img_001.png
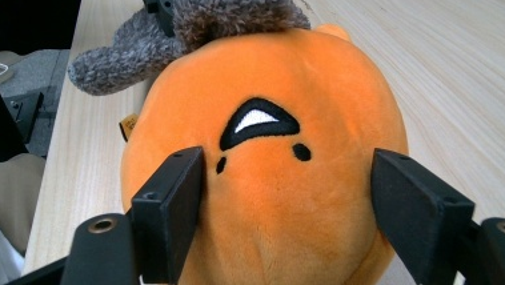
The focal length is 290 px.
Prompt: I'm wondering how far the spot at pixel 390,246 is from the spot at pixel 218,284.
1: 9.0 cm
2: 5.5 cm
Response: 2

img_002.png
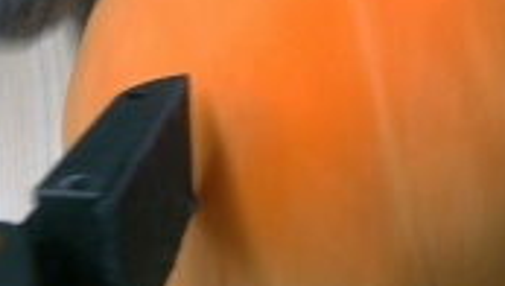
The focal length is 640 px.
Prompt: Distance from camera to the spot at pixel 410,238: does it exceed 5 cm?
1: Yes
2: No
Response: 1

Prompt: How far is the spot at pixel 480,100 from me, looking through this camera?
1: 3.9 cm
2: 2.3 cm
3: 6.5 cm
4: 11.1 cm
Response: 4

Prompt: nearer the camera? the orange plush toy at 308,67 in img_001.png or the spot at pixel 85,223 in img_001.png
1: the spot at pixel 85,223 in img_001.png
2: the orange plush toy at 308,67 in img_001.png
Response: 1

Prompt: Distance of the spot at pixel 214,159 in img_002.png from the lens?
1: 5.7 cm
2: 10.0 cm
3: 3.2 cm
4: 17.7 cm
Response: 2

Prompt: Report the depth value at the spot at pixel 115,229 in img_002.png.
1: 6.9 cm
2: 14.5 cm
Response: 1

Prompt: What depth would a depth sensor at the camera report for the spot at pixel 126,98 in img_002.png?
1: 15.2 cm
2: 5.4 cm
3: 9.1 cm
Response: 3

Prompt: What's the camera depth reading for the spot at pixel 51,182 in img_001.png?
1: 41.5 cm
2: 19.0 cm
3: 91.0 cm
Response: 2

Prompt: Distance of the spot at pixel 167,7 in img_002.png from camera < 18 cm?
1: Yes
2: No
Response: 1

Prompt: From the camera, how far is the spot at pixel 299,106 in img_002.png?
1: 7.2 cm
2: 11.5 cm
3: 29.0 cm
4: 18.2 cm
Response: 2

